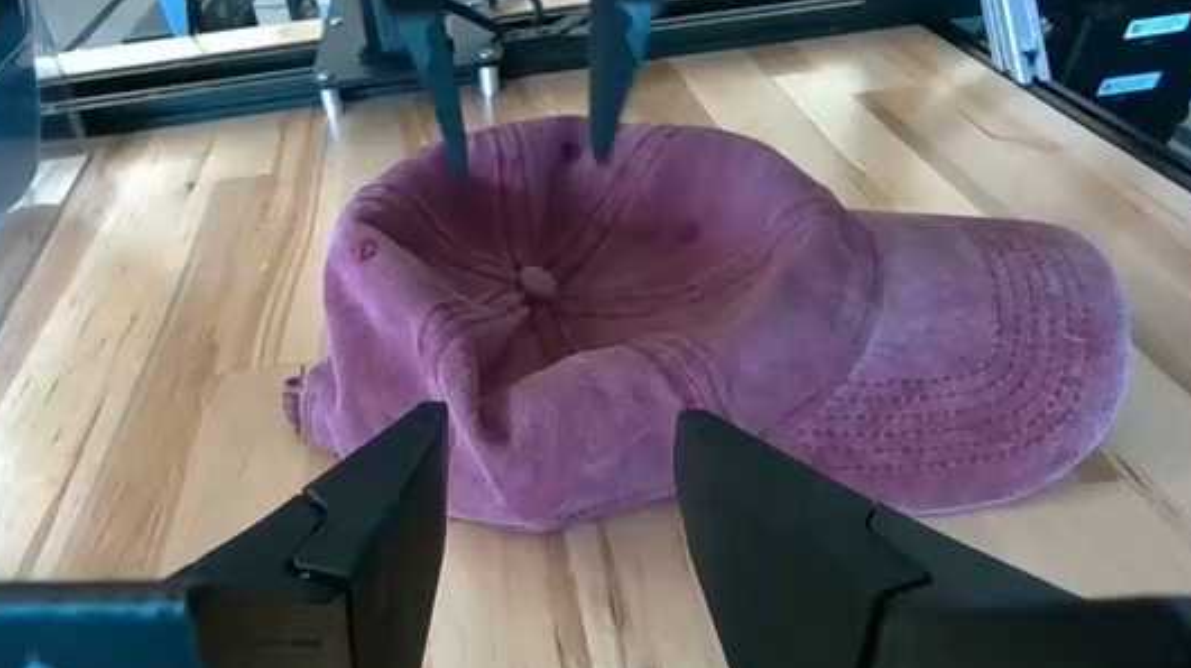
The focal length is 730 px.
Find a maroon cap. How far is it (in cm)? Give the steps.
Pixel: (689, 357)
Edges: (324, 325), (1127, 325)
Size in pixels = 1127 - 324 = 803 px
True size ≈ 25.0 cm
Depth = focal length · true size / size in pixels = 730 · 25.0 / 803 = 22.7 cm
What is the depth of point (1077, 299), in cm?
22.1
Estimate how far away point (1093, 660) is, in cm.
4.1
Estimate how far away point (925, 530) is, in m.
0.070
